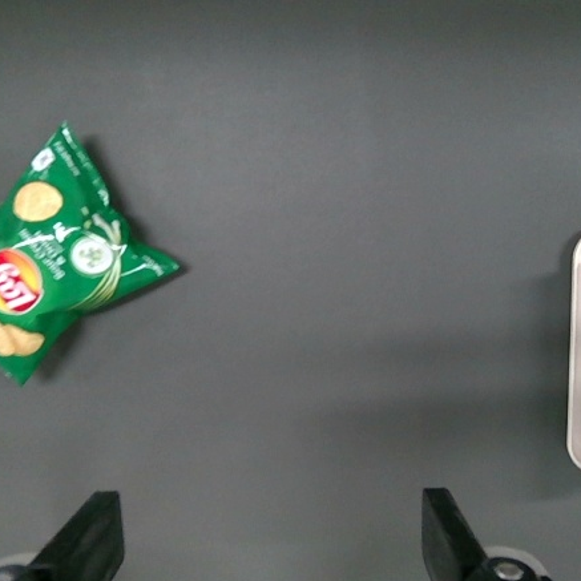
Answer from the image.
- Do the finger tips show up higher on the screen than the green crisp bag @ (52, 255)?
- No.
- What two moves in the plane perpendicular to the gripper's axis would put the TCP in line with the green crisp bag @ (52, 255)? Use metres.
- Move the gripper 0.21 m left and 0.06 m up.
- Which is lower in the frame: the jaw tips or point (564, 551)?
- Point (564, 551) is lower in the frame.
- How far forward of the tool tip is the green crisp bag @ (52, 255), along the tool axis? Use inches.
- About 12 in.
